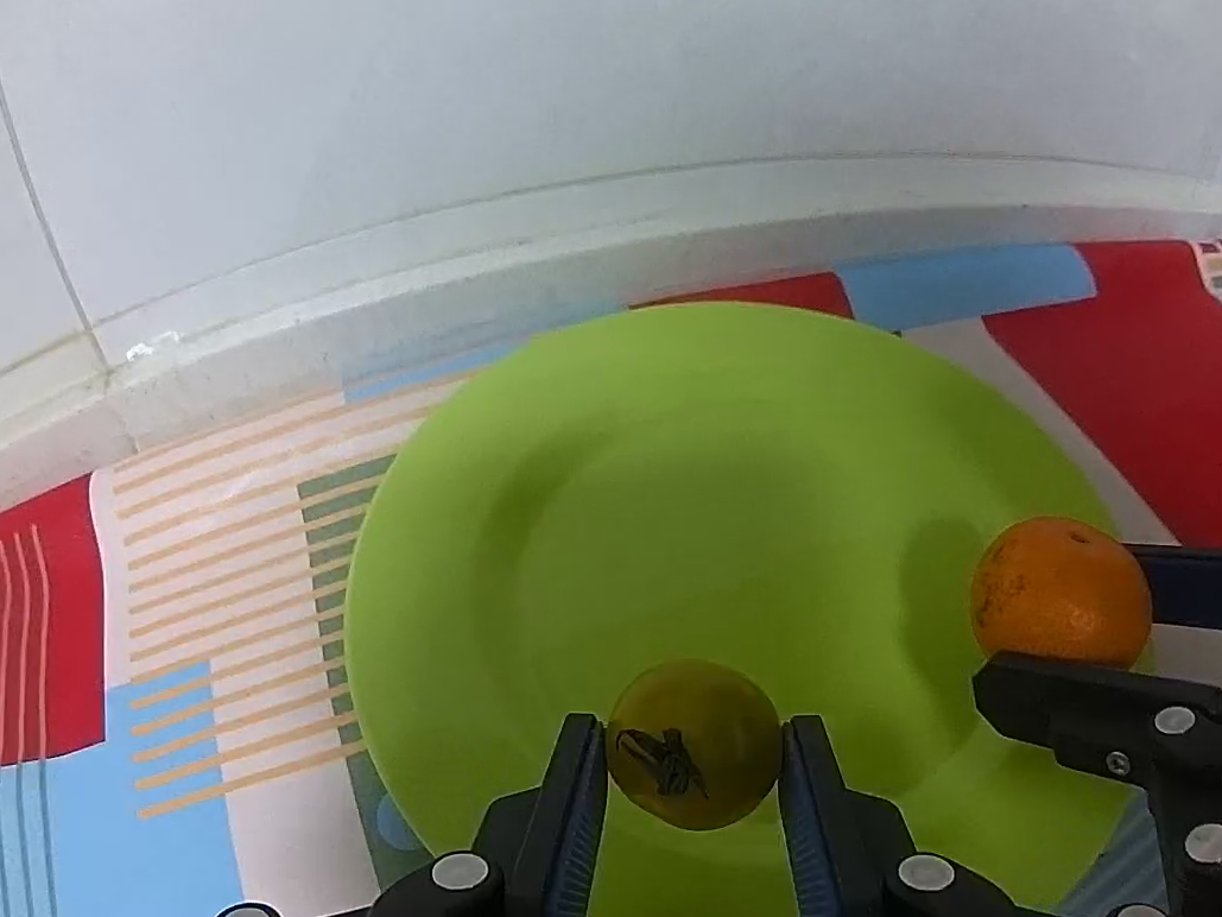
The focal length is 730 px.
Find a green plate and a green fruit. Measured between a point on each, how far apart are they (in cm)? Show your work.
Green plate: at (770, 492), depth ≈ 21.5 cm
Green fruit: at (690, 733), depth ≈ 10.7 cm
Offset across the image ≈ 5.0 cm
Depth offset = 21.5 − 10.7 = 10.8 cm
Distance = √(offset across the image² + depth offset²) = √(5.0² + 10.8²) = 11.9 cm
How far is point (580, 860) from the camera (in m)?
0.089
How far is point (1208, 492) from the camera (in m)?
0.243
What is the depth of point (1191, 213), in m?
0.345
